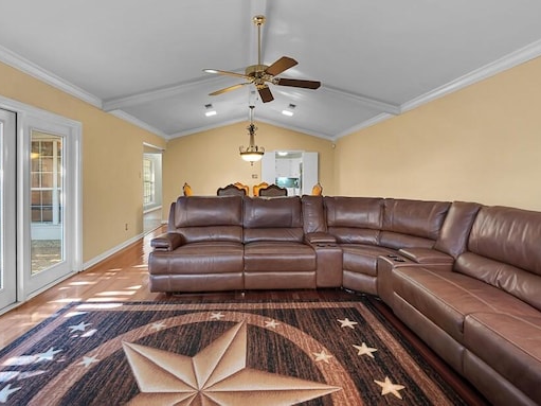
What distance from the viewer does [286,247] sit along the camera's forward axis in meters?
3.88

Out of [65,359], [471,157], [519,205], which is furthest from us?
[471,157]

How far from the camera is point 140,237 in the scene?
23.0 ft

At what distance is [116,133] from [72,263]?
2407 millimetres

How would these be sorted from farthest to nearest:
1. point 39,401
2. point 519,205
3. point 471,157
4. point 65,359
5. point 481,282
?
point 471,157
point 519,205
point 481,282
point 65,359
point 39,401

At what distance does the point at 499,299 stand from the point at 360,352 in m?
1.00

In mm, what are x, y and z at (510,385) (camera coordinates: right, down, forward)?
(1178, 895, 1665)

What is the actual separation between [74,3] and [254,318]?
2997 millimetres

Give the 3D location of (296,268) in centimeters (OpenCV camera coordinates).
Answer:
(29, 74, 374)

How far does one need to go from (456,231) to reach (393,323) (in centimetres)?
112

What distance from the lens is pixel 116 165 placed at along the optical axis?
222 inches

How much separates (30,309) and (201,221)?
2040mm

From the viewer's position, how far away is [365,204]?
449 centimetres

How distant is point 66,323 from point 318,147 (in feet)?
25.4

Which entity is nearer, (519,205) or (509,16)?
(509,16)

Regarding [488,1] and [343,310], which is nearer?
[488,1]

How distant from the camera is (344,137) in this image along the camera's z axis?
845cm

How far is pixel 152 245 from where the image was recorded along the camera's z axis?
11.8 feet

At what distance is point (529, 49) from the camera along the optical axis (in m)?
3.03

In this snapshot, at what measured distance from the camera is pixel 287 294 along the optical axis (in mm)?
3723

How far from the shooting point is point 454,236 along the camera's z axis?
329cm

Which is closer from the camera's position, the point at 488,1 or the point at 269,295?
the point at 488,1

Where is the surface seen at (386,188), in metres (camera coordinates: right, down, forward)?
(2.13, -0.27, 6.15)
